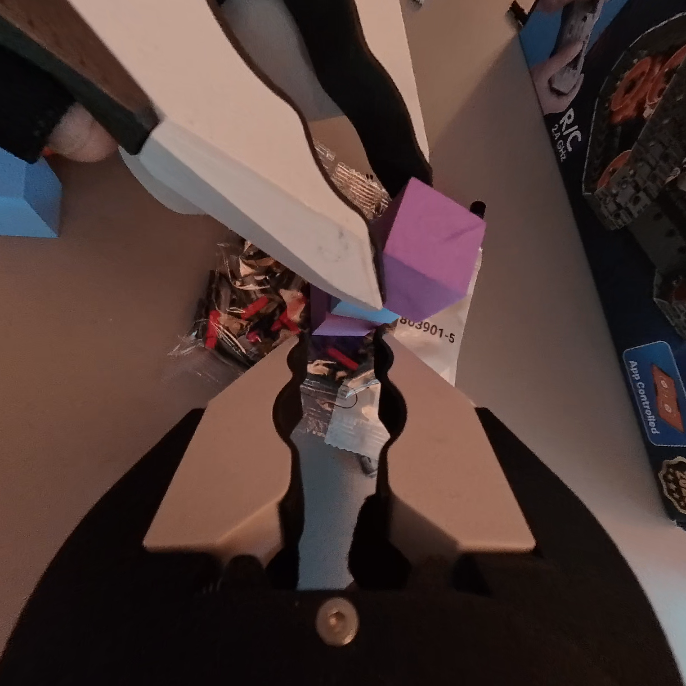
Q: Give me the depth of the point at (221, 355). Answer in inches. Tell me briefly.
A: Somewhere near 6.0 inches.
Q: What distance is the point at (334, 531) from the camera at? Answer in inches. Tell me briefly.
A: 5.7 inches from the camera.
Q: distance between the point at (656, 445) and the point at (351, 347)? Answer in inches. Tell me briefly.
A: Around 6.8 inches, point to point.
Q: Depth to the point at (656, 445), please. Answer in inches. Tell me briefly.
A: Around 7.4 inches.
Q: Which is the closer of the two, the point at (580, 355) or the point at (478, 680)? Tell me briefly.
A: Looks like the point at (478, 680).
